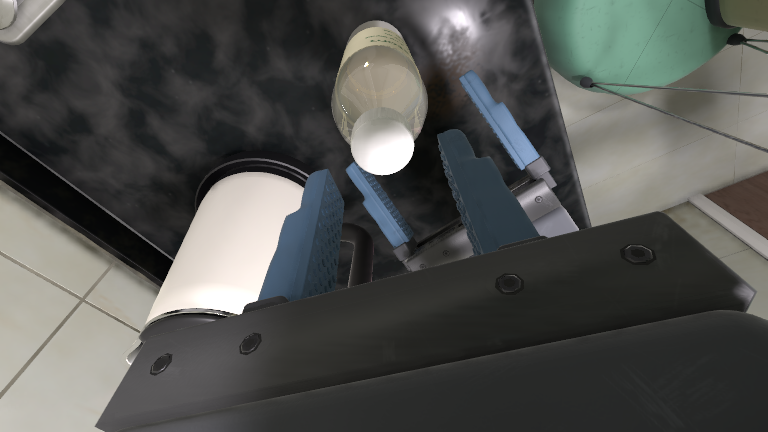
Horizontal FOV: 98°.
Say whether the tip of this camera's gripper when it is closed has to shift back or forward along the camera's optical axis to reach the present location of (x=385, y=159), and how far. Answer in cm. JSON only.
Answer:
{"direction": "forward", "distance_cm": 2.1}

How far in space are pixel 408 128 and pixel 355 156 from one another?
0.030 metres

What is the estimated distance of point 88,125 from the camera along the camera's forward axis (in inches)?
14.94

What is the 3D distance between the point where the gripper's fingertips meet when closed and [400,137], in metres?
0.024

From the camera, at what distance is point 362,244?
0.369 meters

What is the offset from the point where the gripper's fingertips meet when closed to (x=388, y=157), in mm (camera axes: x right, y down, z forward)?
(1, -9, 20)

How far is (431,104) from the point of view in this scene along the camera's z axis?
37.8 centimetres

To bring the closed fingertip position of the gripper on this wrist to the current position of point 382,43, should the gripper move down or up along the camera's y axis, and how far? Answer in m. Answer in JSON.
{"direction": "up", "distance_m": 0.096}

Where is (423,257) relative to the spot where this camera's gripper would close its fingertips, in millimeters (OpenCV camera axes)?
(27, 51, 96)

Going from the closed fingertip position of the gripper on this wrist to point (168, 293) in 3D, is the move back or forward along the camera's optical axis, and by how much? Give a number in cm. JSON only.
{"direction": "forward", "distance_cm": 12.2}

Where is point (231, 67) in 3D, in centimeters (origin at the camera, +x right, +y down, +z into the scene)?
(-15.8, -15.4, 34.8)

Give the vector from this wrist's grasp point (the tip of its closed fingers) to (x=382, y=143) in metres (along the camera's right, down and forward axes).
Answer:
(-0.002, -0.015, 0.016)

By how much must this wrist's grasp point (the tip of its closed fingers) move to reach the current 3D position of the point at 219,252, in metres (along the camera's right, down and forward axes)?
(-0.146, 0.053, 0.144)

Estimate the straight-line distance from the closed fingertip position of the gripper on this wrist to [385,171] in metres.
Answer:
0.025

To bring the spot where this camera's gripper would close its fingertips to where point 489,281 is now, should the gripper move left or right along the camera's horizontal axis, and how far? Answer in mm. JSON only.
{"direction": "right", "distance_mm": 17}

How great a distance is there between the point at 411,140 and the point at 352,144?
0.029m

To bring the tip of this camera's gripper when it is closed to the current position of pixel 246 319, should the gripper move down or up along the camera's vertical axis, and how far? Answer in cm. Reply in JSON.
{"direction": "down", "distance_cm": 4.3}

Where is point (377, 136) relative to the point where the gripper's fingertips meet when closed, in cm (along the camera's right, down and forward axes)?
(-0.5, -1.8, 1.3)

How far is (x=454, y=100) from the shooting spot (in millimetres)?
375

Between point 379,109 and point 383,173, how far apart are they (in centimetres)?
3.2
